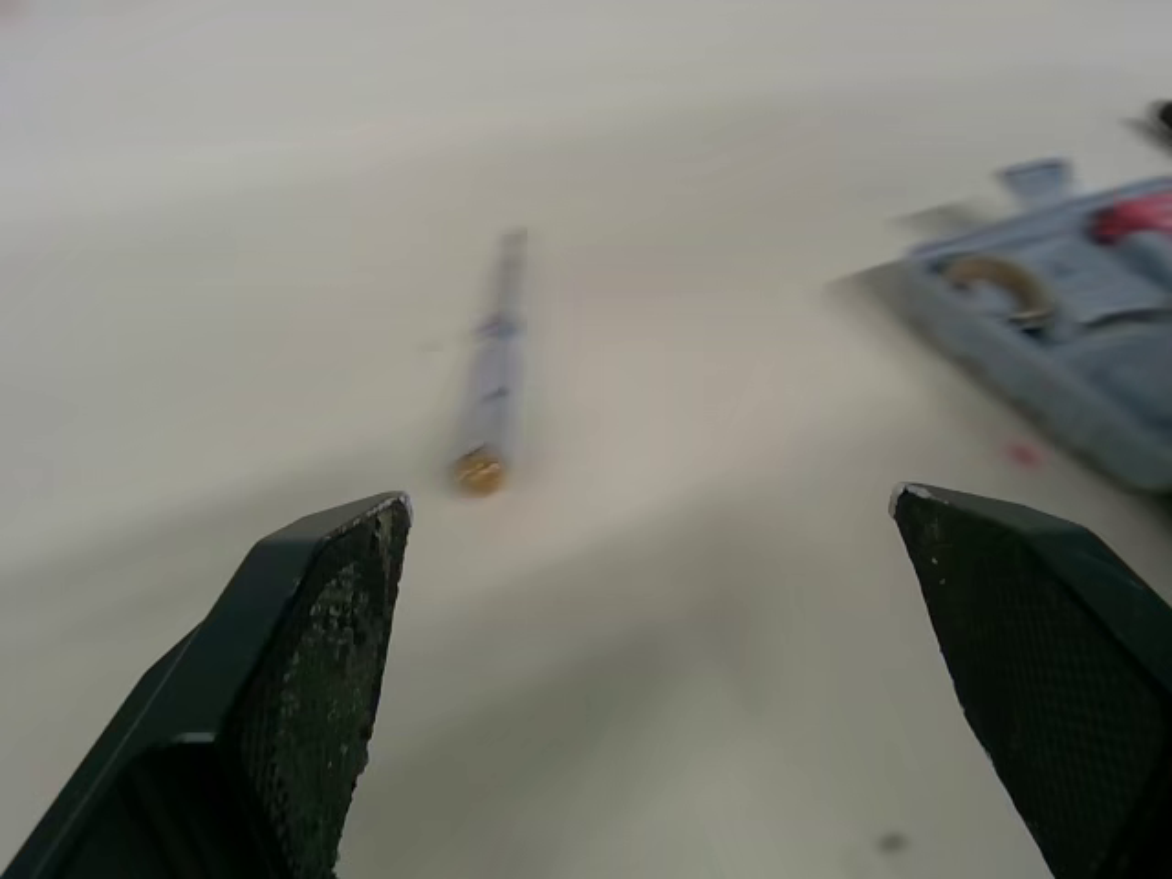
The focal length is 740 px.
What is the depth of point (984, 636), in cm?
8.3
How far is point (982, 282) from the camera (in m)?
0.25
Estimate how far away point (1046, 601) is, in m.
0.07
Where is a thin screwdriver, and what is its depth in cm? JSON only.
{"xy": [491, 385], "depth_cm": 19.7}
